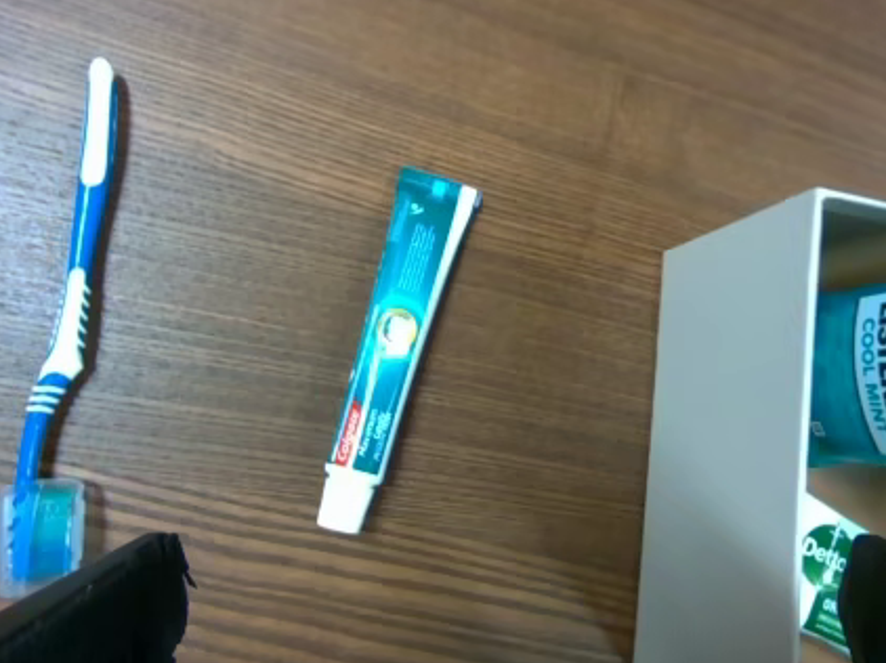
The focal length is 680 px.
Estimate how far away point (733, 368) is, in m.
0.244
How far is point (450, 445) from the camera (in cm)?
27.5
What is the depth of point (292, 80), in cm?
27.4
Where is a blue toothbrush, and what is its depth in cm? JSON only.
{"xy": [43, 517], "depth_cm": 22.1}
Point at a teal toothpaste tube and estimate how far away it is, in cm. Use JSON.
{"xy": [435, 200], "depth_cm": 27.8}
